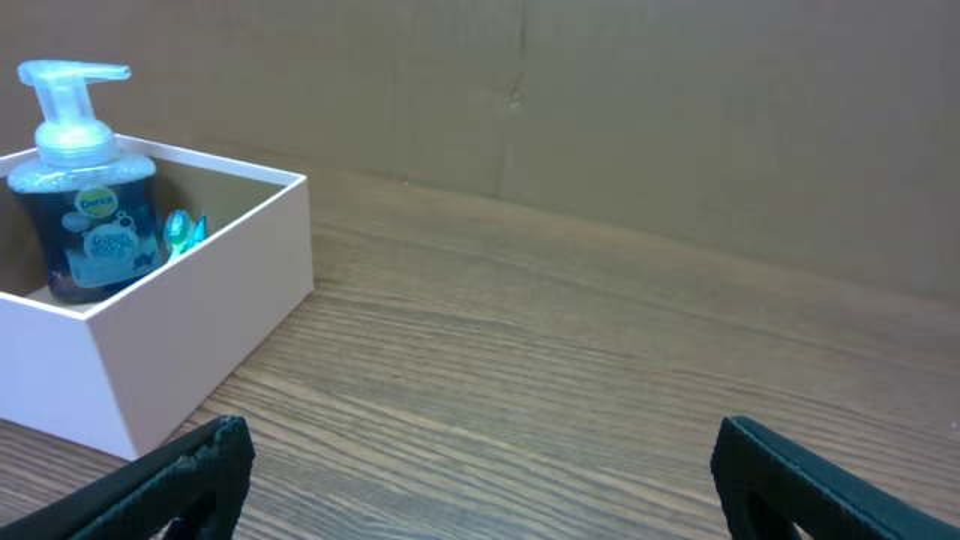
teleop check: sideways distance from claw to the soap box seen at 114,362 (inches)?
Left 6.9 inches.
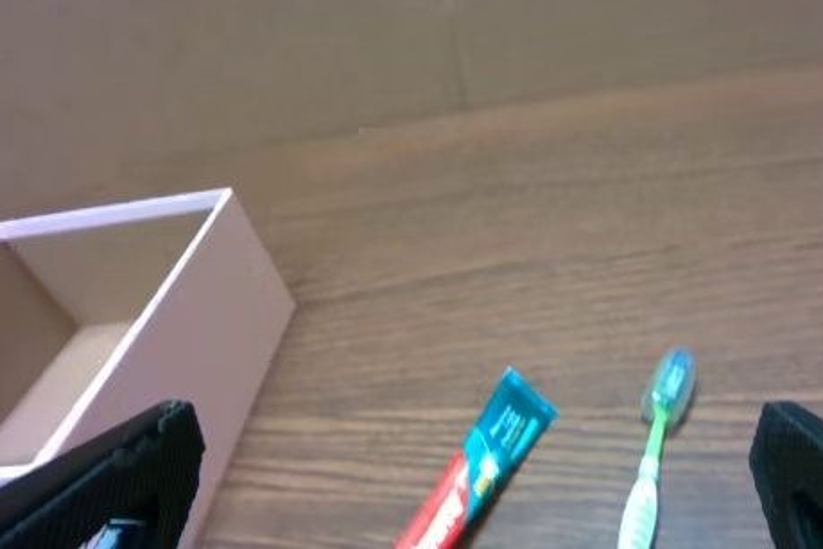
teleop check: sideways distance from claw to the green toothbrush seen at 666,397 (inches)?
Right 3.7 inches.
